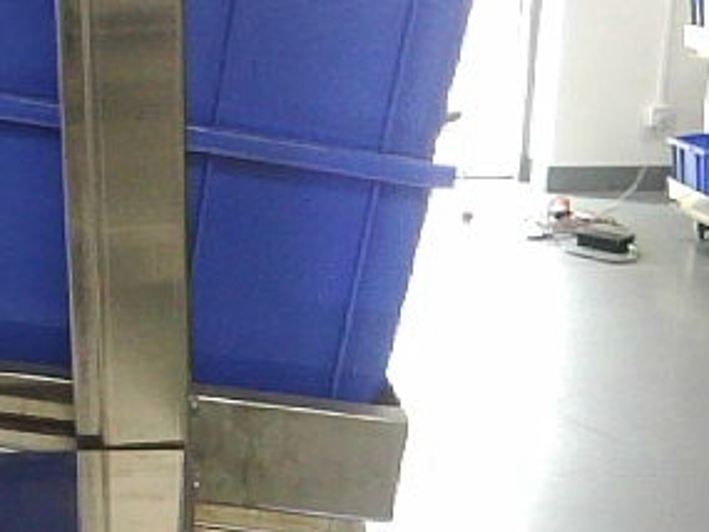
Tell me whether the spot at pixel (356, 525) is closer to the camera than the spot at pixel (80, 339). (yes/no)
no
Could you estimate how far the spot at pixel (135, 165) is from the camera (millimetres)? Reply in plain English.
620 mm from the camera.
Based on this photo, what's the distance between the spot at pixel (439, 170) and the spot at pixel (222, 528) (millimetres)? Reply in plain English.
Straight line: 255 mm.
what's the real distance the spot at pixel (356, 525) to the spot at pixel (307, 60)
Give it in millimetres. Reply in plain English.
They're about 290 mm apart.
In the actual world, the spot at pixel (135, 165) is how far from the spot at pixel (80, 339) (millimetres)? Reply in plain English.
I'd say 100 mm.
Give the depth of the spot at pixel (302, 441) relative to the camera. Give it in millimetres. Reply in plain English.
727 mm or so.
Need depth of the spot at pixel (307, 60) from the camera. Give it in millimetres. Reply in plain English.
It's roughly 717 mm from the lens.
